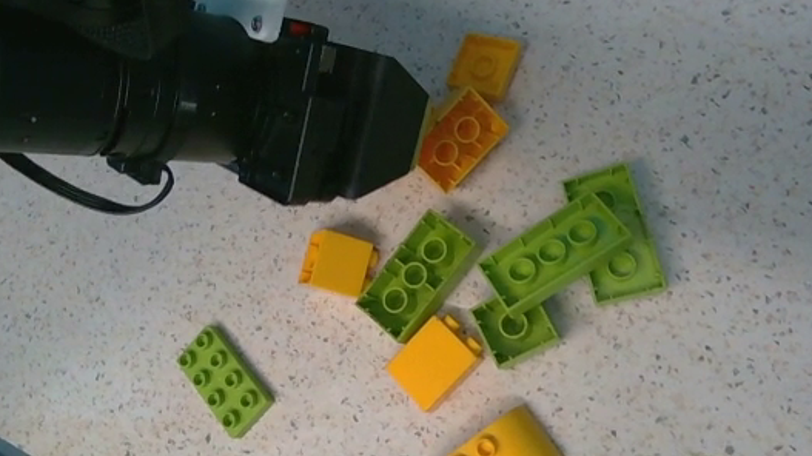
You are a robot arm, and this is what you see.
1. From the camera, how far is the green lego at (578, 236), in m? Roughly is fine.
0.28 metres
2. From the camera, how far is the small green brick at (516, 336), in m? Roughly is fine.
0.28 metres
